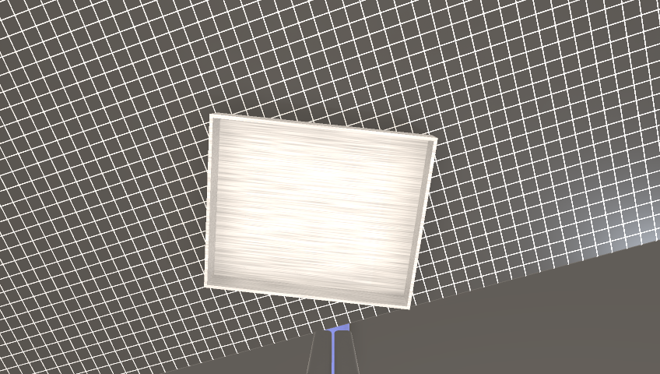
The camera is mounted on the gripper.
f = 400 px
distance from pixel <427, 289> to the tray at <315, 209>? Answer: ~17.0 centimeters.
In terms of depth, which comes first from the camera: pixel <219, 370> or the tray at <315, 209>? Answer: The tray at <315, 209>.
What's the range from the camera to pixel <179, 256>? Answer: ~49.1 centimeters.
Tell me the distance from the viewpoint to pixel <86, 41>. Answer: ~43.6 centimeters.
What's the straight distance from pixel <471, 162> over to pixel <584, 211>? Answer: ~14.5 centimeters.
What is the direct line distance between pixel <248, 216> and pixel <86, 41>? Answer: ~26.0 centimeters.
